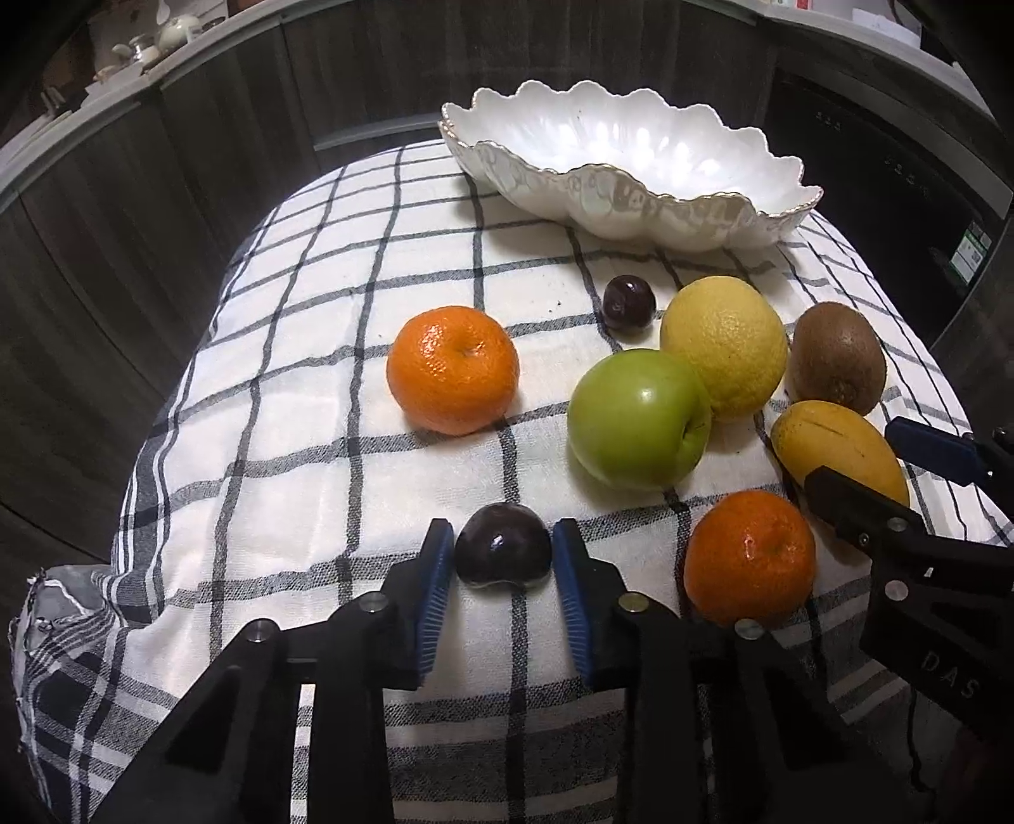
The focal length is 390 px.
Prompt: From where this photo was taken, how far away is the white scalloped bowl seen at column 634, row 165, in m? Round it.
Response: 0.29 m

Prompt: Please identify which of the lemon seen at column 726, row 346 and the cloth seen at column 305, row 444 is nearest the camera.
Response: the lemon

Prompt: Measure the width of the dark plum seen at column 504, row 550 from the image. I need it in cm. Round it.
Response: 3 cm

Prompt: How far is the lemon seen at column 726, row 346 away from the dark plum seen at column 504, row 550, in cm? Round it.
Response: 10 cm

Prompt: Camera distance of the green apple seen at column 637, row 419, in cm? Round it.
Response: 10 cm

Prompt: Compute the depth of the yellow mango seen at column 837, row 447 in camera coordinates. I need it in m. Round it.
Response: 0.11 m

